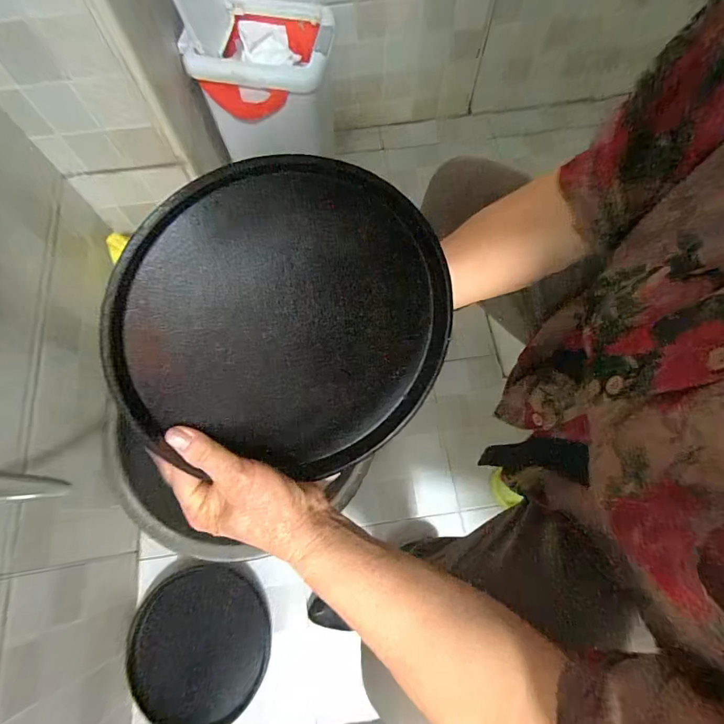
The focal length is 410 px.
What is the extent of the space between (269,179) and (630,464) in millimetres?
274

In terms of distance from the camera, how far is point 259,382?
32.2cm

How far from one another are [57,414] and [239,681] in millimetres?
519

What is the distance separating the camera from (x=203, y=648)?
70.5 cm

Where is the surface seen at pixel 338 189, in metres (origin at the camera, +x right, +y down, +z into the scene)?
(-0.015, -0.106, 0.254)

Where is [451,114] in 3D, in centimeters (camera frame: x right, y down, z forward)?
(23.5, -64.6, 108.2)

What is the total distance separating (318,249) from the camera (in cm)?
28.3

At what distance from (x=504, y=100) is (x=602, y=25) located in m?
0.240

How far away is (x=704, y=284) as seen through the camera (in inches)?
8.71

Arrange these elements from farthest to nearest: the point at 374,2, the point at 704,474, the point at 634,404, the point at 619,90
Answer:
1. the point at 619,90
2. the point at 374,2
3. the point at 634,404
4. the point at 704,474

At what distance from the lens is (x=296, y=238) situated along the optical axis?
27.4cm

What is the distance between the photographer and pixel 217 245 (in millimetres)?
257

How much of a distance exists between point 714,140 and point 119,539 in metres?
0.877

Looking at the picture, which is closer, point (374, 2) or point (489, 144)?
point (374, 2)

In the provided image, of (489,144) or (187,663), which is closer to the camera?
(187,663)

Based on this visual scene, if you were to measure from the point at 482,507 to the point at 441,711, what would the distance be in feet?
1.909

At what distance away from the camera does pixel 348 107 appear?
40.42 inches

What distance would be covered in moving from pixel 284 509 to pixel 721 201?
0.314 meters

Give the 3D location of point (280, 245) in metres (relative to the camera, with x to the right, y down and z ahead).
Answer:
(-0.054, -0.077, 0.274)

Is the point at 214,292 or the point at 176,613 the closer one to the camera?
the point at 214,292

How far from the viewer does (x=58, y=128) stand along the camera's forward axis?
0.613m

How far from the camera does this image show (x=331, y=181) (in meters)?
0.248

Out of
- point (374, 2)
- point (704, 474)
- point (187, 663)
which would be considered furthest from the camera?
point (374, 2)
